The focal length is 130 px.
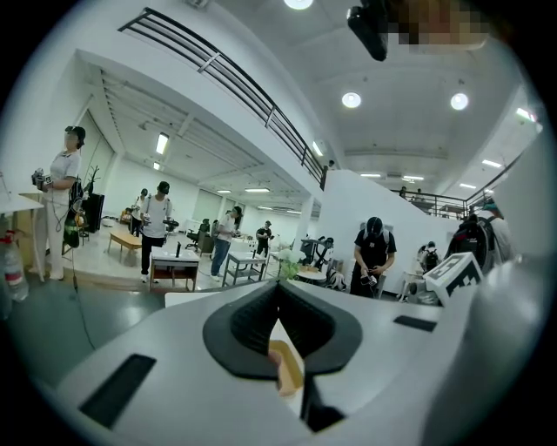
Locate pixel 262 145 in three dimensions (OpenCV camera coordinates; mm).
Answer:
(-237, -1246, 2072)

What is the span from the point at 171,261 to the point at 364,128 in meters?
6.706

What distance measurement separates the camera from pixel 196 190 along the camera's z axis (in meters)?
5.313

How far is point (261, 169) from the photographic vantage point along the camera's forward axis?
10.098ft

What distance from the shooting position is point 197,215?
5161 millimetres

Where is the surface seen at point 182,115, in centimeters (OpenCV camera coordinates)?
(-160.1, -176.0, 158.8)

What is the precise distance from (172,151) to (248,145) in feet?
8.971

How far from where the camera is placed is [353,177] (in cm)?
393.4

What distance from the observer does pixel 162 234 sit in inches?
64.51

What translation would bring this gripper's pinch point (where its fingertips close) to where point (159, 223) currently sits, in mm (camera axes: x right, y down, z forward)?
(-1743, 23, 1457)

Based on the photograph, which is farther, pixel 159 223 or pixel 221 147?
pixel 221 147

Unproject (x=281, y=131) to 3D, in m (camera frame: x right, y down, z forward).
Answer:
(0.121, -1.974, 2.633)

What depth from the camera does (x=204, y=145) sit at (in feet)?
8.404

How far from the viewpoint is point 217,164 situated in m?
3.549

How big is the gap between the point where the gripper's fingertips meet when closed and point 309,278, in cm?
142.7

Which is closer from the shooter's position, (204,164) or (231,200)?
(204,164)

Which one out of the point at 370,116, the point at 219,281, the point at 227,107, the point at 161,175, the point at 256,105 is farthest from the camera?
the point at 161,175

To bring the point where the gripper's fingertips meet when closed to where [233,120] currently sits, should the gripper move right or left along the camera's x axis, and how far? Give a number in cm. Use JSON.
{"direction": "left", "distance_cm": 61.6}

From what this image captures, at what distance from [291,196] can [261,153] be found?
256.8cm

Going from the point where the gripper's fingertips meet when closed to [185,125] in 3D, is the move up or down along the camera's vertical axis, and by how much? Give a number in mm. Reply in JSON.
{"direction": "up", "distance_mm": 1633}

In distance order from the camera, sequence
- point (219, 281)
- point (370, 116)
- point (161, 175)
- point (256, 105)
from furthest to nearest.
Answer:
1. point (161, 175)
2. point (370, 116)
3. point (219, 281)
4. point (256, 105)

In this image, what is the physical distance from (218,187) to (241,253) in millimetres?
3897

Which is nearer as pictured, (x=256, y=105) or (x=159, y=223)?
(x=159, y=223)

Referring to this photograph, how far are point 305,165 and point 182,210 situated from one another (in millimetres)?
5350

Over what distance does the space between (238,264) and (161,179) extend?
5200 millimetres

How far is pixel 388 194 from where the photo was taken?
3181mm

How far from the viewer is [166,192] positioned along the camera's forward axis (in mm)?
1529
